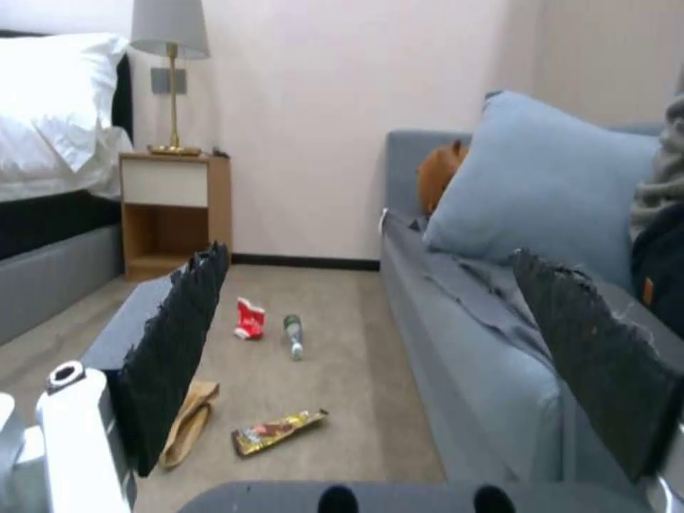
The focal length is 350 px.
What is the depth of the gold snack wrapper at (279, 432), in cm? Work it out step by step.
Physical span ≈ 21.0 cm
Edge pixels: (234, 445), (322, 420)
Span in pixels = √((322 - 234)² + (445 - 420)²) = 91 px
Distance = focal length · physical span / span in pixels = 350 · 21.0 / 91 = 80.8 cm
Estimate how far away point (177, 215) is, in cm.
182.7
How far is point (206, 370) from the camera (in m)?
1.00
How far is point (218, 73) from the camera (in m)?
1.80
